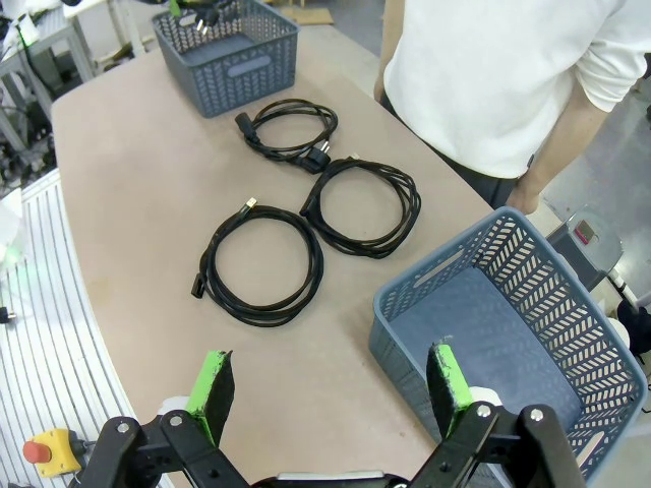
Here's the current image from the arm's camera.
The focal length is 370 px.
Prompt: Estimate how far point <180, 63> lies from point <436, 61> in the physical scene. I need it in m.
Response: Around 0.433 m.

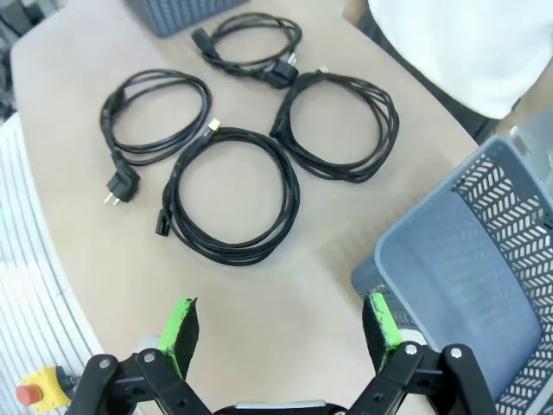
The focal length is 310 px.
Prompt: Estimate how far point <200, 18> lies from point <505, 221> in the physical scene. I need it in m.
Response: Around 0.577 m.

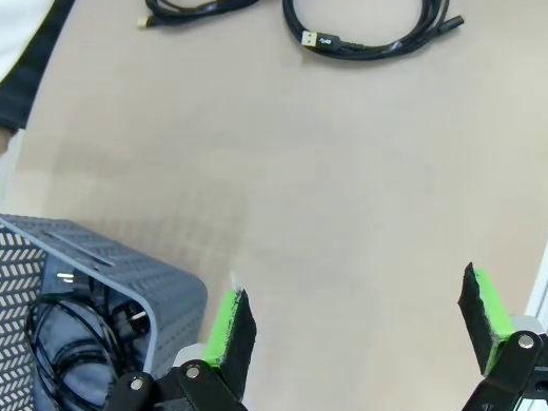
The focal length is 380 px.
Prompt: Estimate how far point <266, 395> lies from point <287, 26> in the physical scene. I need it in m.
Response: Around 0.364 m.

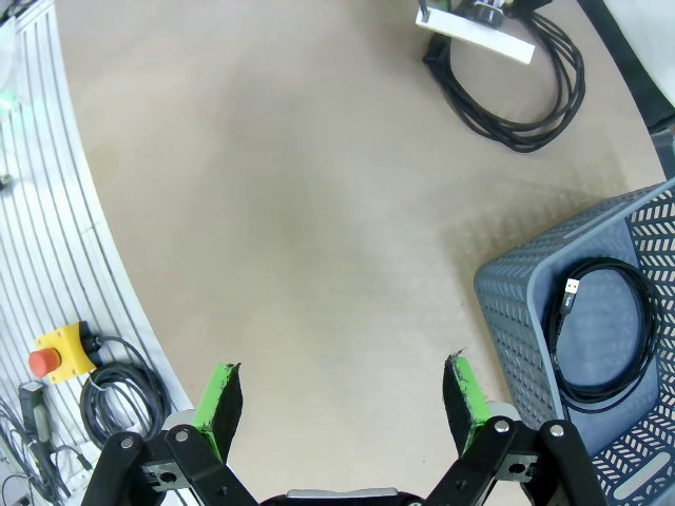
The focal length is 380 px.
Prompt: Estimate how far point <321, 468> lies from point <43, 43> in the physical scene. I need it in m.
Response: Around 0.807 m.

